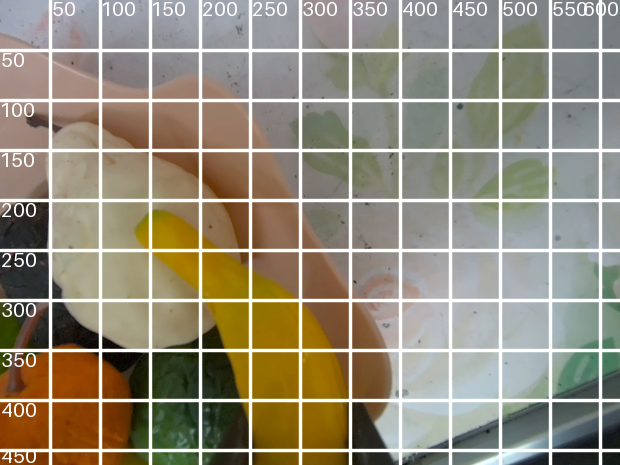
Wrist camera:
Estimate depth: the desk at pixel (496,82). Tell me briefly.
About 6.1 inches.
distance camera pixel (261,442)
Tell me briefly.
Somewhere near 2.9 inches.
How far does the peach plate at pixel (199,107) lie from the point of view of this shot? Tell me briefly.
Estimated at 4.3 inches.
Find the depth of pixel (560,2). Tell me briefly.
Approximately 5.9 inches.
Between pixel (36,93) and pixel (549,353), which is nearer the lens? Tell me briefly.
Pixel (36,93) is the nearer one.
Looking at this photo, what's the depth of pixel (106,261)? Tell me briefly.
About 3.8 inches from the camera.
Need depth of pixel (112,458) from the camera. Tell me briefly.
I'd say 4.2 inches.
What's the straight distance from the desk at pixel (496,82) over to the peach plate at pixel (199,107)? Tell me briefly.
Looks like 5.4 inches.
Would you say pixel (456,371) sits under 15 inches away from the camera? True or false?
True.
